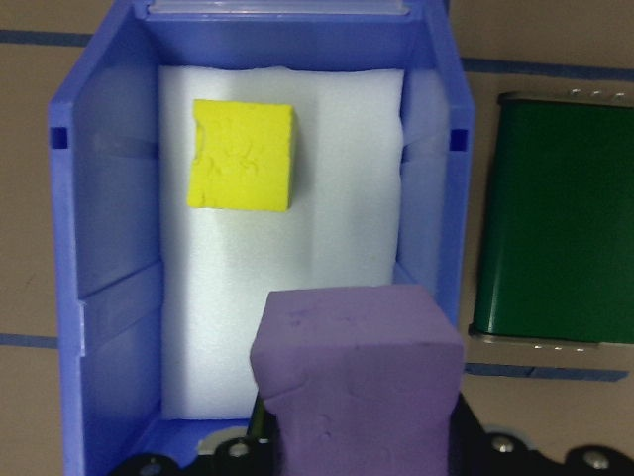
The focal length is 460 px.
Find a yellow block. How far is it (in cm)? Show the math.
Location: (243, 163)
Edges: (196, 153), (291, 159)
Size in the image = sqrt((291 - 196)^2 + (159 - 153)^2) = 95 px
True size ≈ 5.8 cm
Distance = focal length * true size / size in the image = 460 * 5.8 / 95 = 28.1 cm
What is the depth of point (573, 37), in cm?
34.5
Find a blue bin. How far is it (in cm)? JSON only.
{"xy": [102, 113], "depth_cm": 24.8}
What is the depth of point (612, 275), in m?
0.306
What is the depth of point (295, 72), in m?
0.315
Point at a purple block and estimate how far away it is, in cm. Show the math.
Location: (358, 366)
Edges: (256, 380), (460, 380)
Size in the image = 460 - 256 = 204 px
True size ≈ 5.7 cm
Distance = focal length * true size / size in the image = 460 * 5.7 / 204 = 12.9 cm
